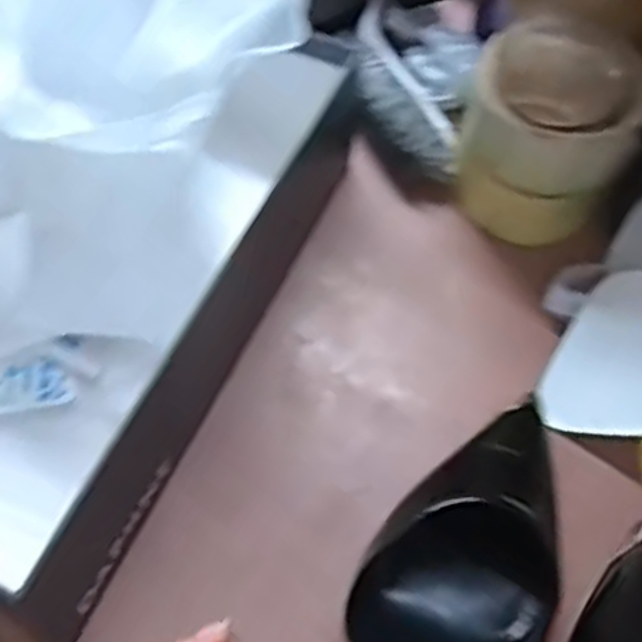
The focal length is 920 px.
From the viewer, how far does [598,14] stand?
42.1 centimetres

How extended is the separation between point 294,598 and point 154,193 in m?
0.207

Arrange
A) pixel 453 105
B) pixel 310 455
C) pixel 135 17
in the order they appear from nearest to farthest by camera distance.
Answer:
pixel 135 17 → pixel 310 455 → pixel 453 105

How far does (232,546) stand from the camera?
422 millimetres

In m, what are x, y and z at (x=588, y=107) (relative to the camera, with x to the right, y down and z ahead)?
(0.129, -0.103, 0.444)

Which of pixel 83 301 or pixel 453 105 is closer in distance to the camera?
pixel 83 301

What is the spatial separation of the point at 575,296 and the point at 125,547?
25.0cm

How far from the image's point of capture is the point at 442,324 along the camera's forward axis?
490 millimetres

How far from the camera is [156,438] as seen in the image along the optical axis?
39.1 centimetres

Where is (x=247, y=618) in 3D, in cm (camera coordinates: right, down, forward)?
(-3.2, 13.0, 41.0)

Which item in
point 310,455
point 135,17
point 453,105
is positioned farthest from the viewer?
point 453,105

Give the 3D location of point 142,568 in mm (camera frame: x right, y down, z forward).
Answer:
(-80, 110, 414)

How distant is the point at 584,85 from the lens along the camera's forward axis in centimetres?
44.0

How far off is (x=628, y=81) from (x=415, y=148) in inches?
4.53

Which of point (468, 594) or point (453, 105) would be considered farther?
point (453, 105)

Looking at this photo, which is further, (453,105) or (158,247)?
(453,105)

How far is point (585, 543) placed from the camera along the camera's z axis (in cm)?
41.6

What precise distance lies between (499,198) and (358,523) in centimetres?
18.9

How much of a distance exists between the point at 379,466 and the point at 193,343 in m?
0.117

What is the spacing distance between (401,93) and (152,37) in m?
0.161

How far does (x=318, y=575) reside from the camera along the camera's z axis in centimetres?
41.9

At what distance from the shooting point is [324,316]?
1.586ft

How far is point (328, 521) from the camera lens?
16.96 inches
